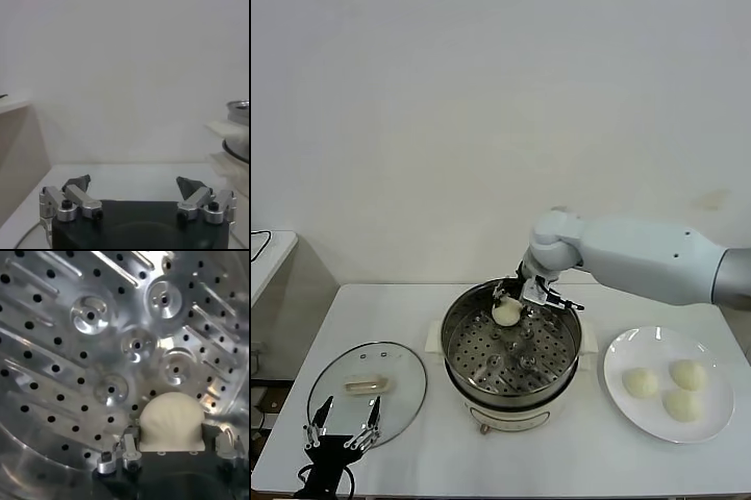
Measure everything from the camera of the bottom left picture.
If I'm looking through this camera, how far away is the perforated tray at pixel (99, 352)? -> 22.0 cm.
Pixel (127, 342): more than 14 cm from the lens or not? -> yes
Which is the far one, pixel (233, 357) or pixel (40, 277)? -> pixel (233, 357)
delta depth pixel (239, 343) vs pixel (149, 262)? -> Estimated 3.8 cm.
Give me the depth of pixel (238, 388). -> 25.7 cm.
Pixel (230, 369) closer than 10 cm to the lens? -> no
